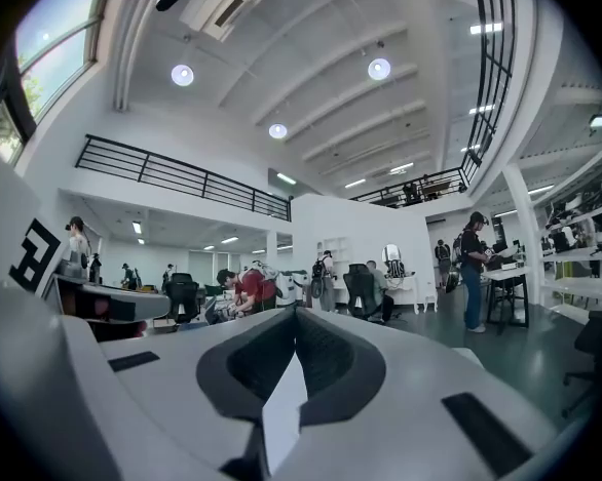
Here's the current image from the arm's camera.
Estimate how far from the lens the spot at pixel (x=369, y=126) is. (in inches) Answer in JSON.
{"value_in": 165.0}
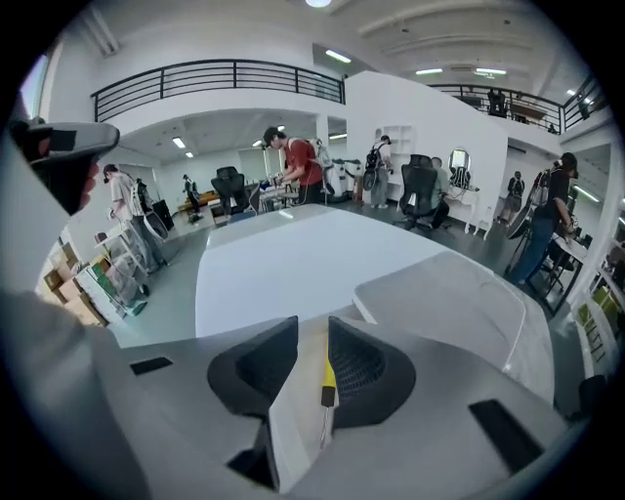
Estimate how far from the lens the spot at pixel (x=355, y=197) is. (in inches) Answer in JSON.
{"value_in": 134.4}
